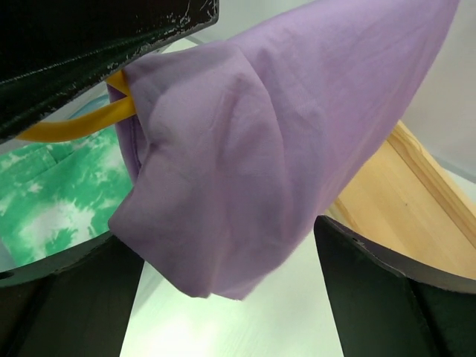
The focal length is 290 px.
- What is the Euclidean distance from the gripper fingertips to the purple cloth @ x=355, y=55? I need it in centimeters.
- approx. 11.3 centimetres
